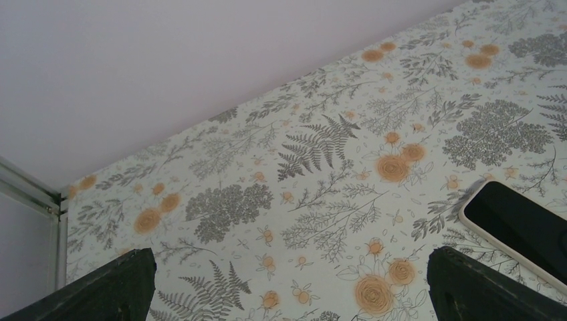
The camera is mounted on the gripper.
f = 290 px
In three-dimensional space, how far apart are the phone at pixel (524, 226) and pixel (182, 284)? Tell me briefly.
approx 407 mm

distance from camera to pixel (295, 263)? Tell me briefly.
Approximately 352 mm.

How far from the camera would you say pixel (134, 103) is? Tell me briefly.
470 mm from the camera.

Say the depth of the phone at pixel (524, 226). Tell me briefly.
About 320 mm.

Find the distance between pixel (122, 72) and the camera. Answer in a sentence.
It's about 430 mm away.

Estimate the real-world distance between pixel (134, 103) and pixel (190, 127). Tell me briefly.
About 107 mm apart.

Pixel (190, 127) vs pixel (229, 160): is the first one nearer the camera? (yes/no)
no

